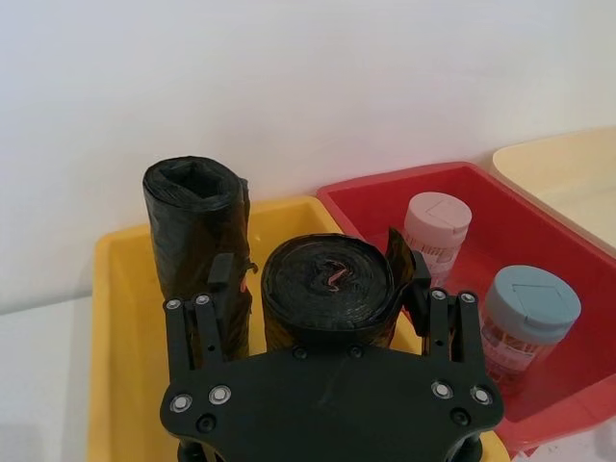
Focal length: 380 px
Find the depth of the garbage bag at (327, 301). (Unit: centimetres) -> roughly 14 centimetres
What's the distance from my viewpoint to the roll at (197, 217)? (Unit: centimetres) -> roughly 18 centimetres
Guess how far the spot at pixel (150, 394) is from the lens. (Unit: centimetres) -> roughly 27 centimetres
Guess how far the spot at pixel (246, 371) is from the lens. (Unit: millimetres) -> roughly 123 millimetres
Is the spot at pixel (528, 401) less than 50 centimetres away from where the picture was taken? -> yes
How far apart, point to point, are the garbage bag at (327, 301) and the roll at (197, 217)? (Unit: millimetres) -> roughly 74 millimetres
